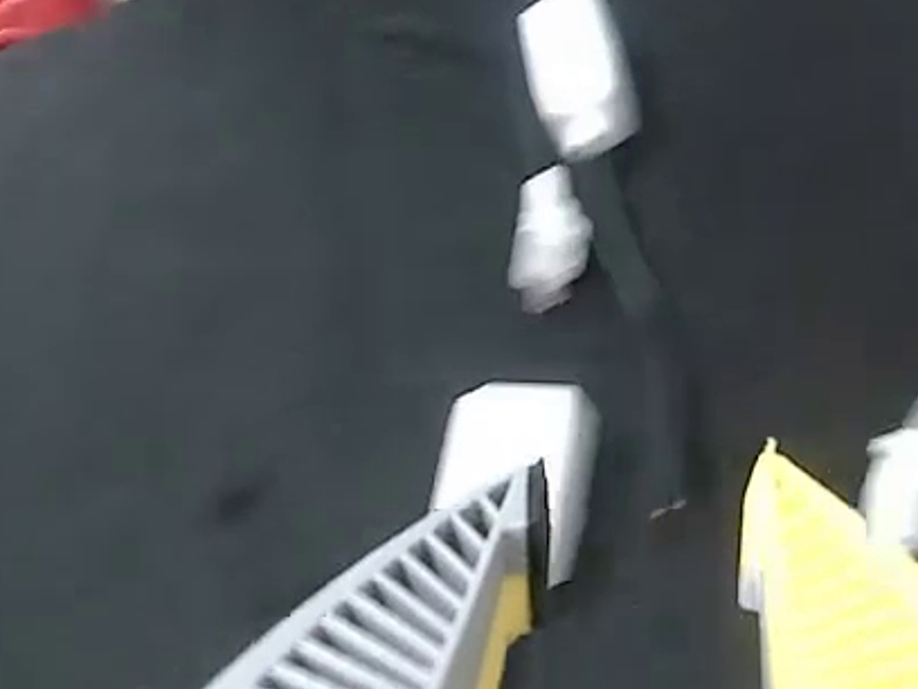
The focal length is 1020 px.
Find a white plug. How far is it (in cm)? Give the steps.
Pixel: (577, 70)
Edges: (529, 89), (625, 57)
Apparent size = √((625 - 529)² + (89 - 57)²) = 101 px
True size ≈ 3.6 cm
Distance from the camera = focal length × true size / apparent size = 1020 × 3.6 / 101 = 36.4 cm
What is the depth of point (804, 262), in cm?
29.2
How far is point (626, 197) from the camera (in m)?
0.32
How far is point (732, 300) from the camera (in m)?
0.29
